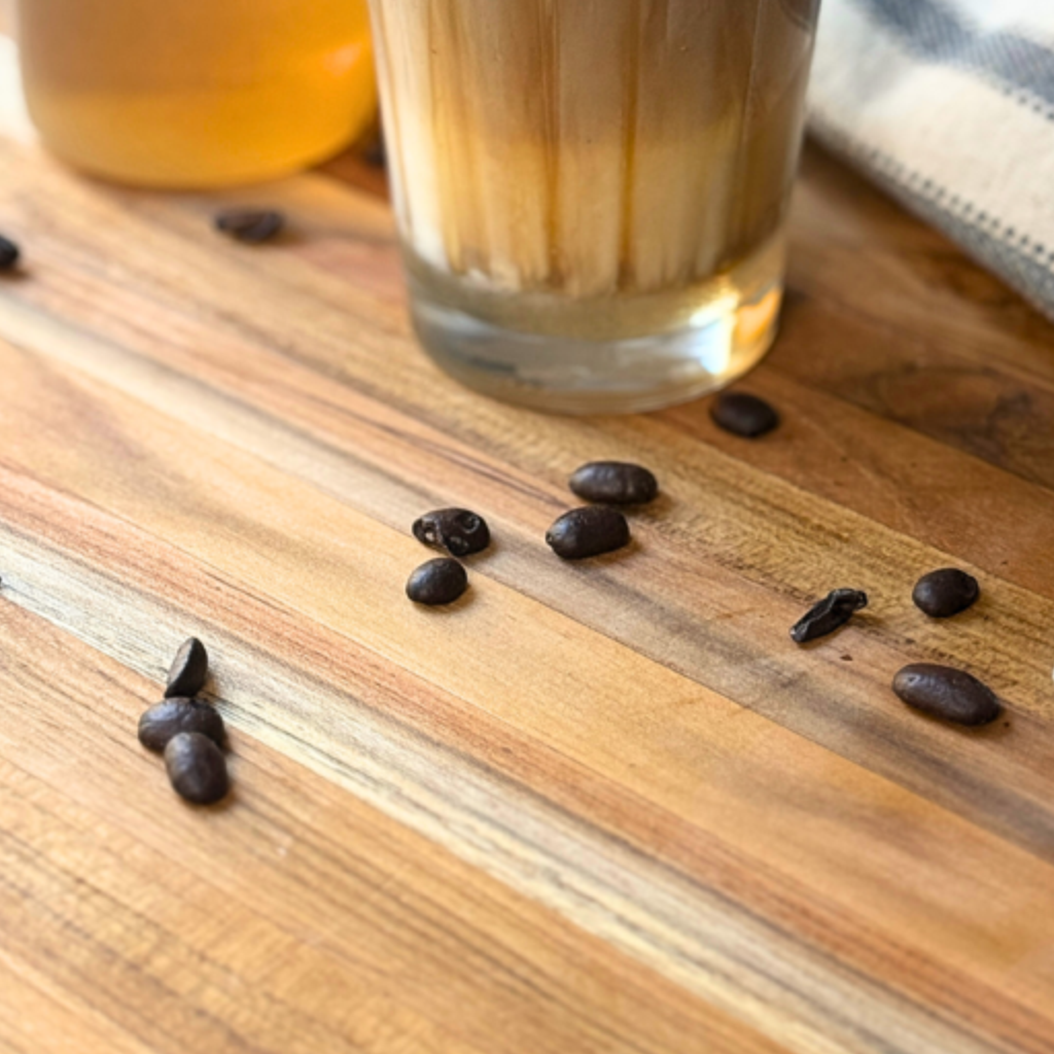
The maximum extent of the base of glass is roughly 0.057 metres.
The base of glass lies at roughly 0.533 metres from the camera.
